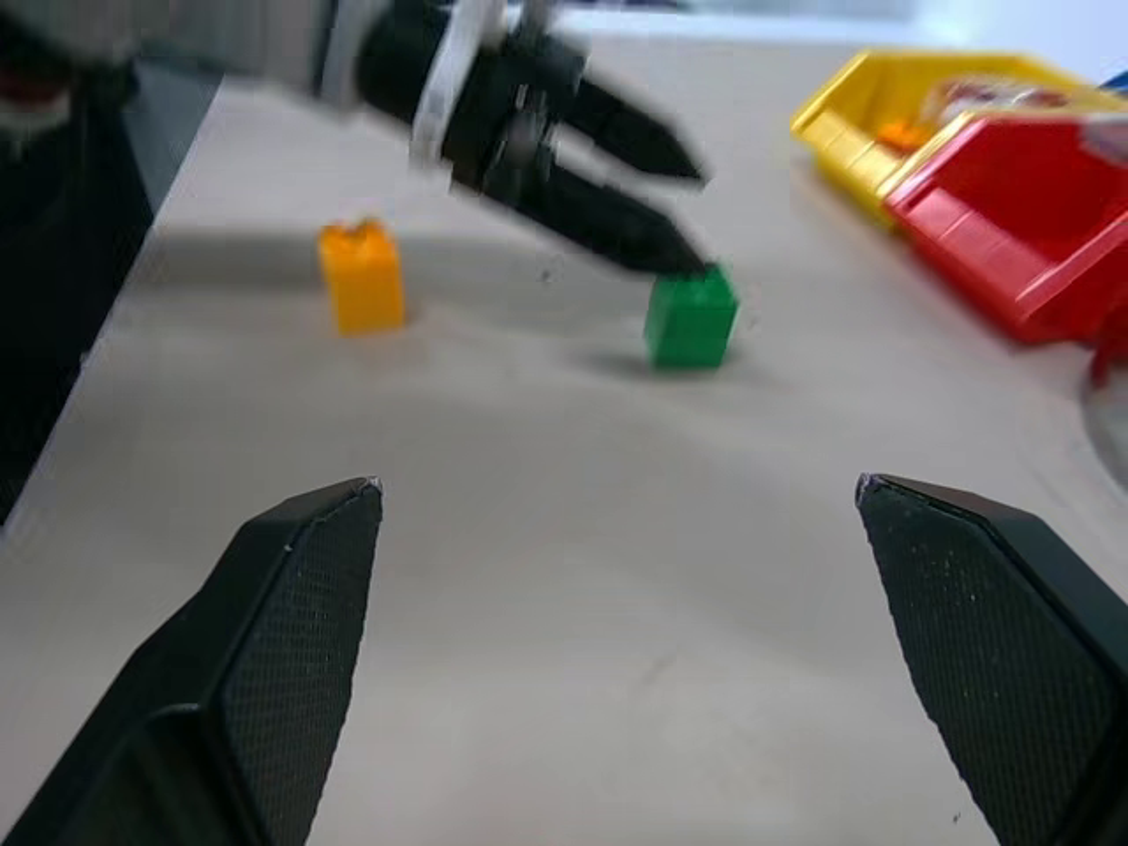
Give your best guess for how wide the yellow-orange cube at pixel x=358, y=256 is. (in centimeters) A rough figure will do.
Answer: 3 centimetres
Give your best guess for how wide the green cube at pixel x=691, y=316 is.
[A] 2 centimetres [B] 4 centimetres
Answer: B
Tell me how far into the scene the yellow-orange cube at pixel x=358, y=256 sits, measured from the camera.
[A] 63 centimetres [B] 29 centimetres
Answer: B
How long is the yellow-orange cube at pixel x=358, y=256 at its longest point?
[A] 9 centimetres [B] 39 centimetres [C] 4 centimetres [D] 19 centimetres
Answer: C
